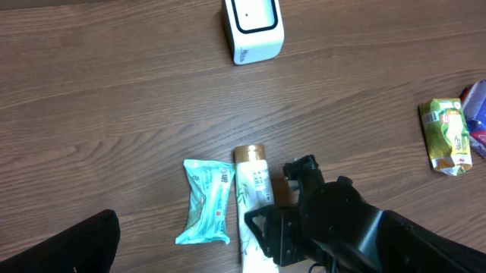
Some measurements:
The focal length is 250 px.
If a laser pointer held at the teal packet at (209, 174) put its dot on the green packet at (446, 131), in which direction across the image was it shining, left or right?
right
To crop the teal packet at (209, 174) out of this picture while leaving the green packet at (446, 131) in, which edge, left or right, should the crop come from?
left
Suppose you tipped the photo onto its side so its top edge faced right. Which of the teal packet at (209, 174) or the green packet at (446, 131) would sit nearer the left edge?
the teal packet
